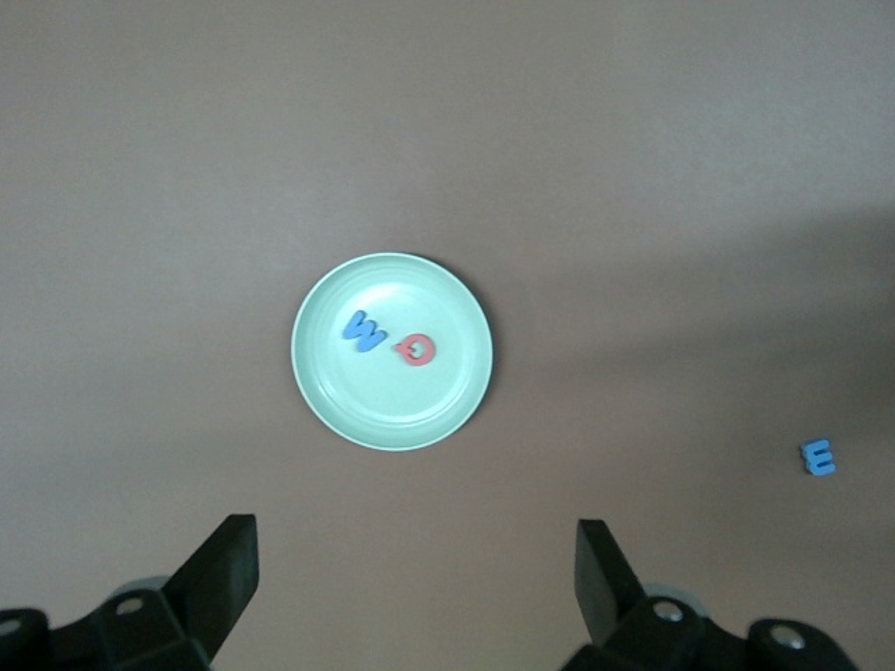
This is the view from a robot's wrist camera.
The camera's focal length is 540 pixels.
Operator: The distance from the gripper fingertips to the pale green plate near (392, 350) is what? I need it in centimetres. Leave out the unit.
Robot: 39.9
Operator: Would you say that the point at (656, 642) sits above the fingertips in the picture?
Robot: no
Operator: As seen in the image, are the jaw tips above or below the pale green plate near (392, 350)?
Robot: below
